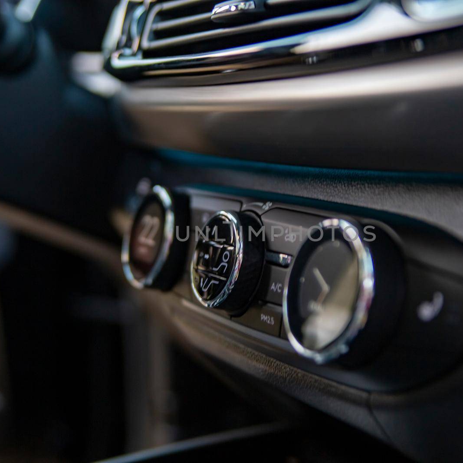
how long is the silver accent ring at (359, 305) actually, not in the image
A: 51 millimeters B: 80 millimeters
-> A
Estimate the distance that separates the silver accent ring at (359, 305) and the climate control panel at (314, 280).
A: 32 millimeters B: 45 millimeters
-> A
How far should the jaws open to grab the knob with digital display at (343, 292)?
A: 53 millimeters B: 112 millimeters
-> A
i need the depth for the silver accent ring at (359, 305)
A: 1024 millimeters B: 566 millimeters C: 313 millimeters
-> C
